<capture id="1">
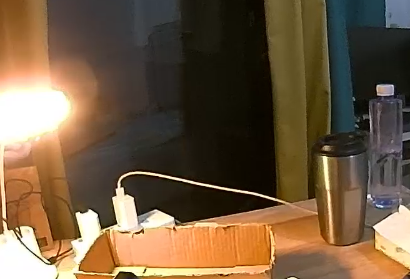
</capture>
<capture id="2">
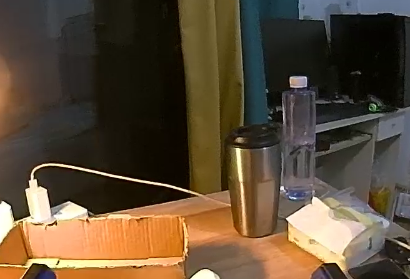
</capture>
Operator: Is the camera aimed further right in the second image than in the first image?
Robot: Yes
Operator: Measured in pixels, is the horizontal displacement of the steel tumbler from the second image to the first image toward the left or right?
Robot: Right
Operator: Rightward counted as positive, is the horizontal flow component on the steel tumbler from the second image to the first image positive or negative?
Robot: Positive
